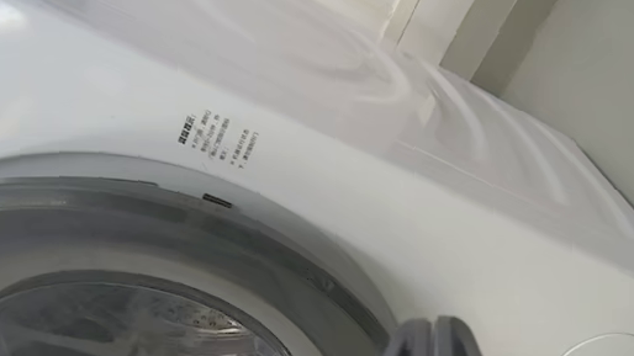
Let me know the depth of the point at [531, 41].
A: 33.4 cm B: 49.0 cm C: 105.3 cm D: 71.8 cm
C
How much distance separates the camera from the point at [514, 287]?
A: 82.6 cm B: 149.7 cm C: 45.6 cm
C
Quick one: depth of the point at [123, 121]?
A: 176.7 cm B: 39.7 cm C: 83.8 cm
B
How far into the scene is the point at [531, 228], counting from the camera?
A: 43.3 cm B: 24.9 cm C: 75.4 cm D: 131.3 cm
A
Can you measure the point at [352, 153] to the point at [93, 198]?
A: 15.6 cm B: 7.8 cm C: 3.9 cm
A
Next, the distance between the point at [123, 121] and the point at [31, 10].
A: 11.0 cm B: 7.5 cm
B
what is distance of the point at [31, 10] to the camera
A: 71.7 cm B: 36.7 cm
B
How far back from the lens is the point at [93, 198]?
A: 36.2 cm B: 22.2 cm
A
